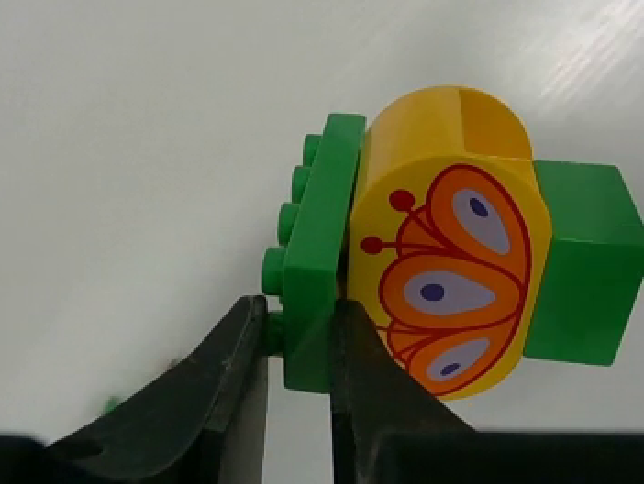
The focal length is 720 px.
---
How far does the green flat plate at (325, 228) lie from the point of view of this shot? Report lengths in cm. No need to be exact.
Approx. 14 centimeters.
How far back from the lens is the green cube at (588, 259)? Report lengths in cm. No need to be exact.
Approx. 14 centimeters.
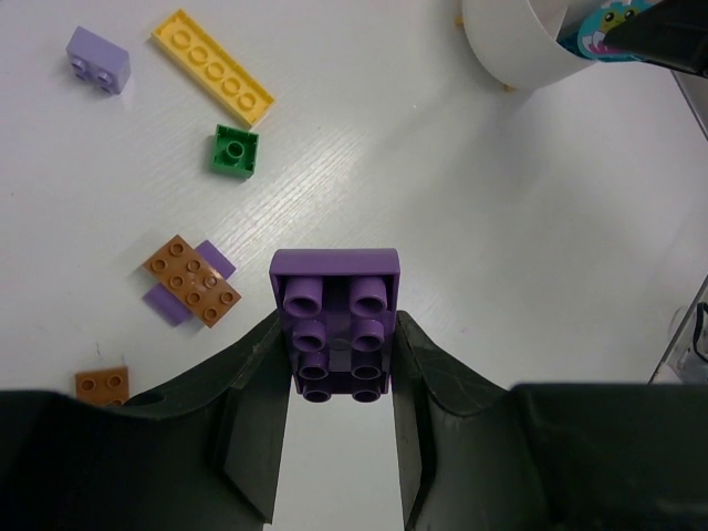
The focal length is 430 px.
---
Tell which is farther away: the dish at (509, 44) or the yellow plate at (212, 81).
The dish.
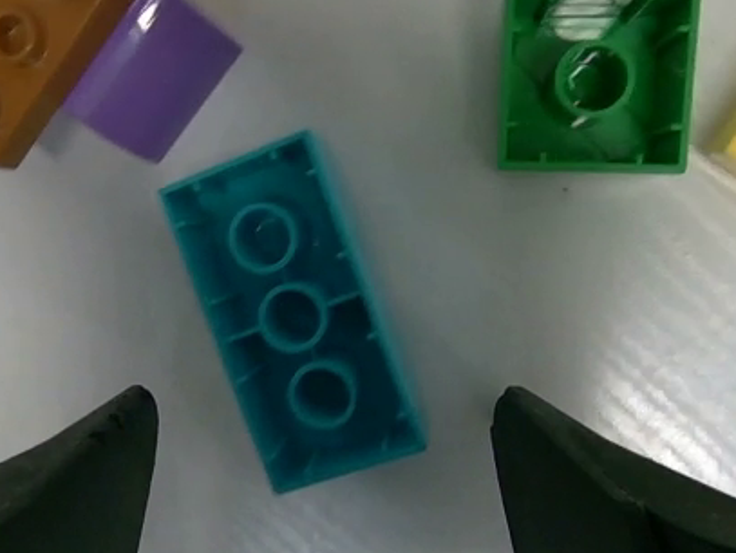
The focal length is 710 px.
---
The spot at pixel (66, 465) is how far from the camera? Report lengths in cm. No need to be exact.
Approx. 10 centimeters.
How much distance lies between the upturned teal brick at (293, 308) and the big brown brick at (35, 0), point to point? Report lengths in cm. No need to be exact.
Approx. 7 centimeters.
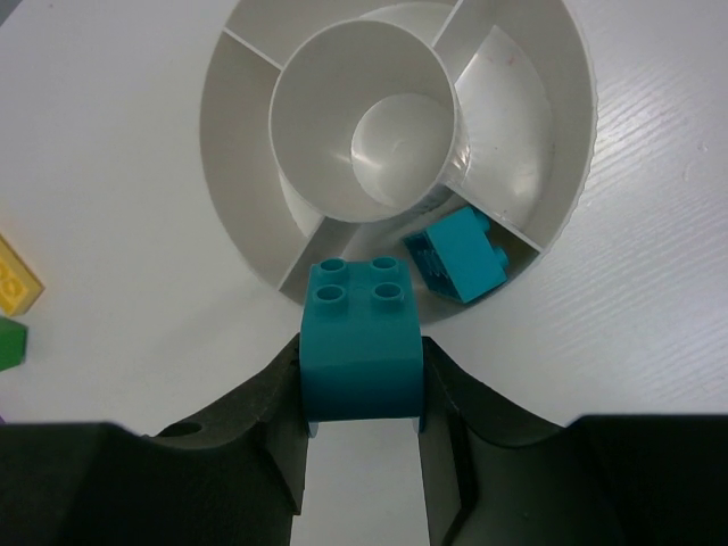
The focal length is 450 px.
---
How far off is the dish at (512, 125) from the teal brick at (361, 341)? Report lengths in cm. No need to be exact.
Approx. 16 centimeters.
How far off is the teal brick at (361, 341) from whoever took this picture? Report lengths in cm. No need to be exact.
Approx. 12 centimeters.
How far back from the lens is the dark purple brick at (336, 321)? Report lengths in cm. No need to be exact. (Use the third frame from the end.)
Approx. 12 centimeters.
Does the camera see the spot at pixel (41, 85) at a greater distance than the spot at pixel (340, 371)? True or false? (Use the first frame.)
True.
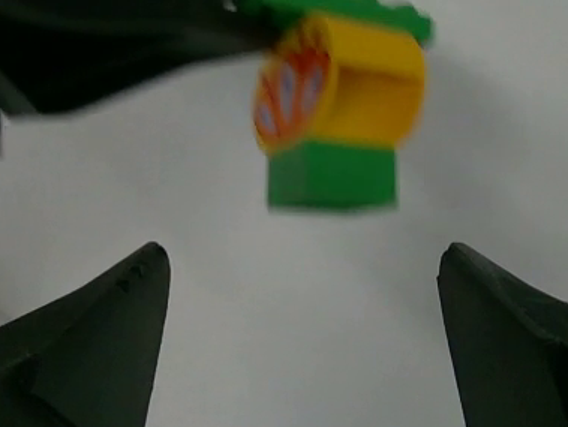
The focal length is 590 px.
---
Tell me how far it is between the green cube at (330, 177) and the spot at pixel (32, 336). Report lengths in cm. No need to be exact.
Approx. 10 centimeters.
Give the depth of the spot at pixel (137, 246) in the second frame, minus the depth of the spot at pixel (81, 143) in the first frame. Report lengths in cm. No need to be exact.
-6 centimeters.
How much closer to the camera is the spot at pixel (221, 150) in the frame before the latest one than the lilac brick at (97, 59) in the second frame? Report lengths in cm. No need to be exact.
8 centimeters.
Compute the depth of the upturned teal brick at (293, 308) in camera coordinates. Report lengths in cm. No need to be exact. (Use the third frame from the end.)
Approx. 14 centimeters.
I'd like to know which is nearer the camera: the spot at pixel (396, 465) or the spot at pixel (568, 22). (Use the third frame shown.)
The spot at pixel (568, 22).
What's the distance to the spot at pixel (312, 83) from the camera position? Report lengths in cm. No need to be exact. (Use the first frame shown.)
Approx. 35 centimeters.
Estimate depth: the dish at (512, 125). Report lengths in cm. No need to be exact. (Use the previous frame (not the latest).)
Approx. 23 centimeters.
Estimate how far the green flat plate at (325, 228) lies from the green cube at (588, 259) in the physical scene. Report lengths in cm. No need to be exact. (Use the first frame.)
Approx. 5 centimeters.
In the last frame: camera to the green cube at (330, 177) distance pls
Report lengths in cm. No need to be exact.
Approx. 18 centimeters.
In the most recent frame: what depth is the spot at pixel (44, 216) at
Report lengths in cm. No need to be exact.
Approx. 61 centimeters.
